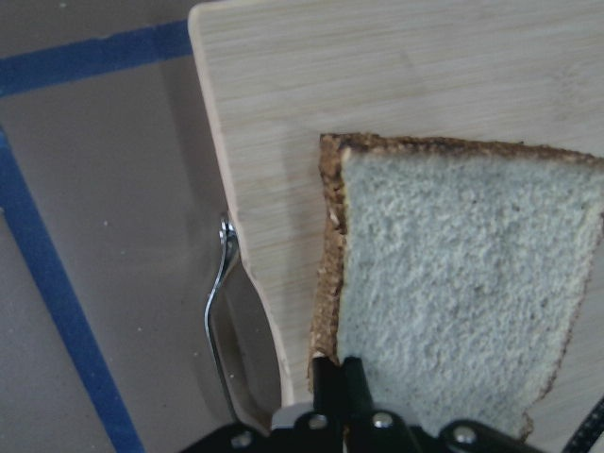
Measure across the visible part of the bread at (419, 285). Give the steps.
Physical size ≈ 9.5 cm
Edges: (319, 280), (583, 294)
Apparent size = √((583 − 319)² + (294 − 280)²) = 264 px
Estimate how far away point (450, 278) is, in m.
0.14
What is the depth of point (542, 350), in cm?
16.1
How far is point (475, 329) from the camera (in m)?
0.15
